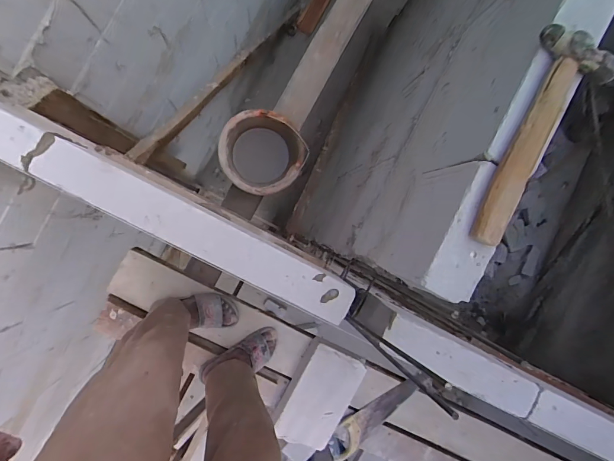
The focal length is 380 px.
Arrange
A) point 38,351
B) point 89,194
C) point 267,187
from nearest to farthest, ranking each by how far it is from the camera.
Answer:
point 89,194 < point 267,187 < point 38,351

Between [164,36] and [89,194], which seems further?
[164,36]

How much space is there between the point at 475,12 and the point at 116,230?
174.1cm

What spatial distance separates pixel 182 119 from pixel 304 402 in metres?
1.266

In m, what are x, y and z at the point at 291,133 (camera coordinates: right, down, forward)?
(-0.049, -0.306, 1.191)

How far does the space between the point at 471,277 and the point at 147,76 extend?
52.70 inches

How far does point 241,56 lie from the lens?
231.3 centimetres

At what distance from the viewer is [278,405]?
1319 millimetres

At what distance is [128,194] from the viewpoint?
2.123 feet

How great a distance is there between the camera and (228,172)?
3.777 feet

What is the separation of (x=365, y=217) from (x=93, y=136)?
0.829m

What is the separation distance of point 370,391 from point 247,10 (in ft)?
6.764

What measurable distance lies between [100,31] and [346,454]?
1.597 meters

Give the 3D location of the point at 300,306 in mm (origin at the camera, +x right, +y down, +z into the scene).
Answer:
(-12, 139, 693)

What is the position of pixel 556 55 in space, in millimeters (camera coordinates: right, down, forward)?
(317, -222, 477)

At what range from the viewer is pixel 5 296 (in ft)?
3.875

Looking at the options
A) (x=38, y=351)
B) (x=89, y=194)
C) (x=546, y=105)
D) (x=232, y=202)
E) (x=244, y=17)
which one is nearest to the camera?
(x=546, y=105)

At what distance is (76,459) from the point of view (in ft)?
1.479

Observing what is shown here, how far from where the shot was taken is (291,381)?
52.63 inches

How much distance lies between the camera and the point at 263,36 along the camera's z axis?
2.596m

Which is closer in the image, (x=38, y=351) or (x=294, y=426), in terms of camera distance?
(x=294, y=426)

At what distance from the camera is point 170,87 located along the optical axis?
1599 millimetres

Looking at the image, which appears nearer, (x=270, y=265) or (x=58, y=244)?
(x=270, y=265)
